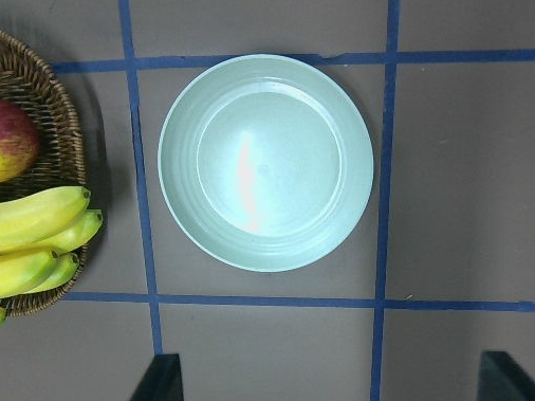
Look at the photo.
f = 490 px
### how far sideways is the plate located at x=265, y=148 from the tool tip
Round it.
5 centimetres to the left

### Please estimate how far the plate lies ahead of the gripper tips along its pointing axis. Round it.
32 centimetres

